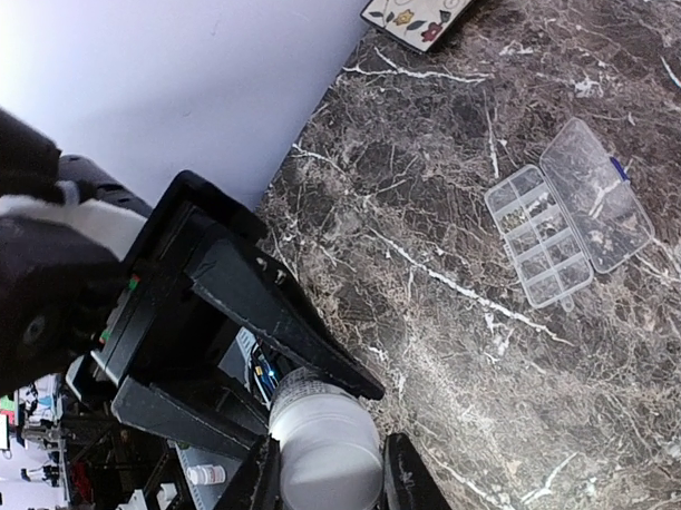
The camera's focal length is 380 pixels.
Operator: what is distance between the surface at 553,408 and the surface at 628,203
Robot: About 19.4 centimeters.
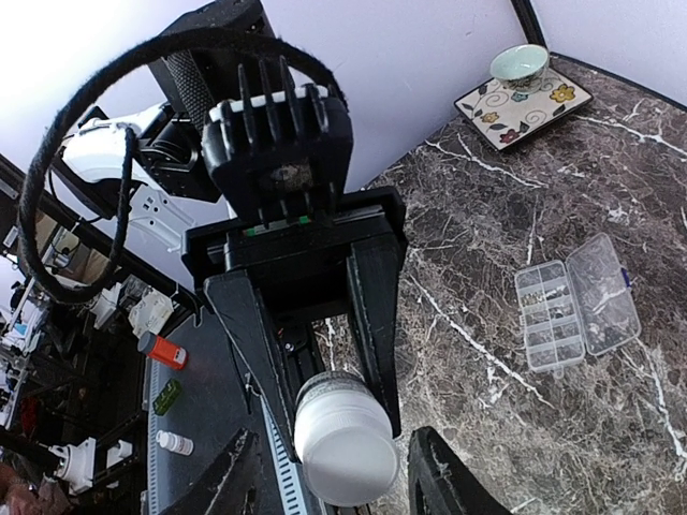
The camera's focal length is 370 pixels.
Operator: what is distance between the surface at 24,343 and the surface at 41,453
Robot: About 278.9 centimeters.
